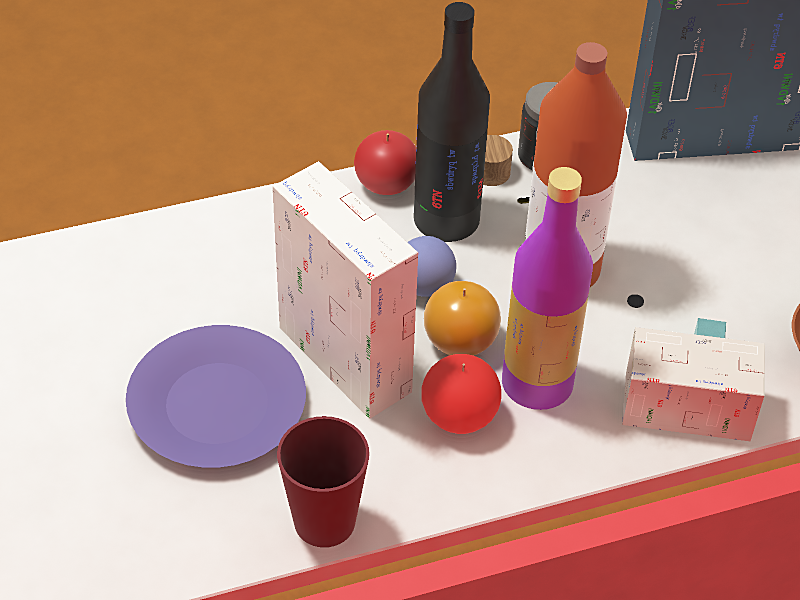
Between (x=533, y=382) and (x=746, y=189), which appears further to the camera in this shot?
(x=746, y=189)

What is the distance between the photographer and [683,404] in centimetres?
168.8

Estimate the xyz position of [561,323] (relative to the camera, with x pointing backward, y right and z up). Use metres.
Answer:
(-1.635, 0.158, -0.023)

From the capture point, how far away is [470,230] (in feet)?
6.207

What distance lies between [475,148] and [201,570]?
535 mm

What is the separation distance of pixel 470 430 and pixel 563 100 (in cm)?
34.3

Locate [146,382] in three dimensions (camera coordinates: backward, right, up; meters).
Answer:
(-1.733, -0.262, -0.085)

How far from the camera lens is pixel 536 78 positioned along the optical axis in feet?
10.860

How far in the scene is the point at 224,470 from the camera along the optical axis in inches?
66.15

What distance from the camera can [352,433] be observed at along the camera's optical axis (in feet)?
5.187

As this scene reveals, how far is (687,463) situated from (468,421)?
0.752ft

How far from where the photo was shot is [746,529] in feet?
3.686

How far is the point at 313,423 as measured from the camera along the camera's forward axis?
62.39 inches

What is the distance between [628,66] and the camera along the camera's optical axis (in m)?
3.340

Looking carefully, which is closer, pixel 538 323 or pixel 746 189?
pixel 538 323

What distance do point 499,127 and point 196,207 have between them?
138.4 cm

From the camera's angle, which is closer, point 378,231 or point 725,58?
point 378,231
